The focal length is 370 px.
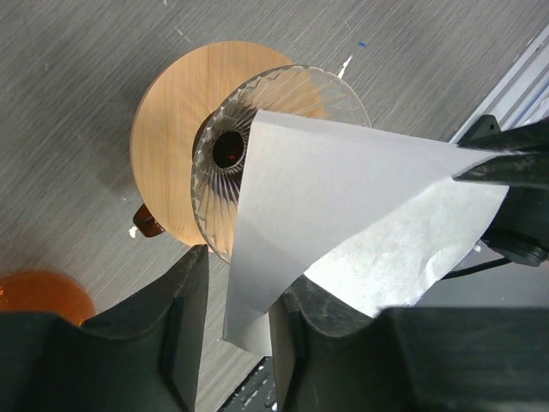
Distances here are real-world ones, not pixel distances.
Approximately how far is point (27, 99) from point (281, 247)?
21.5 cm

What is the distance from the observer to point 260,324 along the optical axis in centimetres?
12.7

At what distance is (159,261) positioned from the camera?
0.992ft

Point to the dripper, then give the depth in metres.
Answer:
(221, 180), 0.217 metres

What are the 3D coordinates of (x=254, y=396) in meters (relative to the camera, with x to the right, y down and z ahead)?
(-0.022, 0.202, 0.388)

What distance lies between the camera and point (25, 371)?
1.14 inches

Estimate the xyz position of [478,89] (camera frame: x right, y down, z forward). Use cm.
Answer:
(22.7, -13.0, 43.4)

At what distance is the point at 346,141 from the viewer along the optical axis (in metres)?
0.130

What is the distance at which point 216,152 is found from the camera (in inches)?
8.69

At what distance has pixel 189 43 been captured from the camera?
272 mm

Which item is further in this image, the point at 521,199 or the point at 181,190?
the point at 521,199

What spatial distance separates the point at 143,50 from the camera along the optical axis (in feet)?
0.849

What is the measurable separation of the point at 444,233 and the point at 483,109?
354mm

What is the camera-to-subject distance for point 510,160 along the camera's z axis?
11.9 cm

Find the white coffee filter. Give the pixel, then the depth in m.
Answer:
[341,197], 0.129 m

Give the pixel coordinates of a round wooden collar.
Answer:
(170, 146)

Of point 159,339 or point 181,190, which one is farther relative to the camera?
point 181,190

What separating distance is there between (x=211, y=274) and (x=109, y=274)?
3.44 inches

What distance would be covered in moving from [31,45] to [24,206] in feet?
0.352

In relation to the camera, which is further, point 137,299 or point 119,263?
point 119,263
